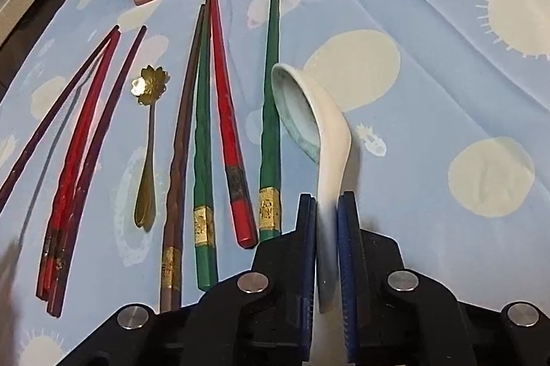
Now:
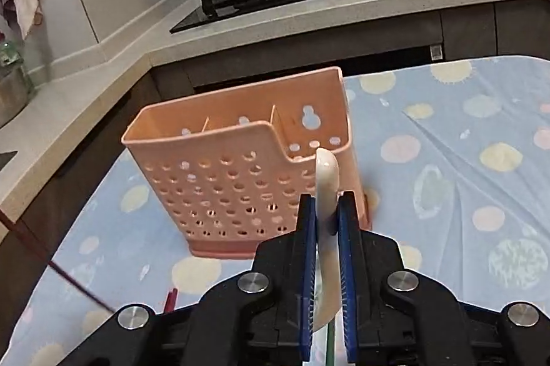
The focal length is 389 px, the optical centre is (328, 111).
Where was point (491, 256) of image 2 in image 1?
out of view
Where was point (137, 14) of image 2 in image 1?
out of view
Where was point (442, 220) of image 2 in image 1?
out of view
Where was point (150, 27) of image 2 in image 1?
out of view
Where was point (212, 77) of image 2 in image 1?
out of view
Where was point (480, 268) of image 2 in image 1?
out of view
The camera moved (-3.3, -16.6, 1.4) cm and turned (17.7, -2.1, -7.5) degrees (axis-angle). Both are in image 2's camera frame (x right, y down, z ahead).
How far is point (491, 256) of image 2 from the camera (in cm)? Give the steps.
Match in image 1: out of view, so can't triangulate
Depth ≈ 28.7 cm
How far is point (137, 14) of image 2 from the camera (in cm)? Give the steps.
Match in image 1: out of view, so can't triangulate
Depth ≈ 103.9 cm
